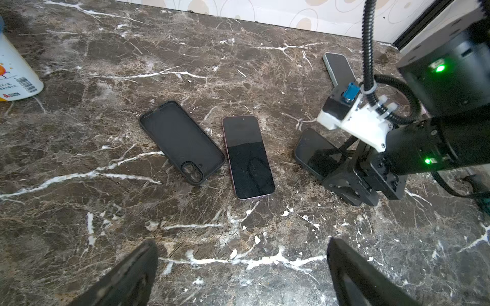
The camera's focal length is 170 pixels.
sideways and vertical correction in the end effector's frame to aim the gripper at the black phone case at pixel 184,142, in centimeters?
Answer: The gripper should go 9.5 centimeters left and 2.9 centimeters down.
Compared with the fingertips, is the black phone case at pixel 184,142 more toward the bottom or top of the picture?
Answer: The black phone case at pixel 184,142 is closer to the top edge than the fingertips.
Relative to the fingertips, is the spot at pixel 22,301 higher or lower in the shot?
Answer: The spot at pixel 22,301 is lower in the shot.
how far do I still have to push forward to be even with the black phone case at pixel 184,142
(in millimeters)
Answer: Looks like 208 millimeters.
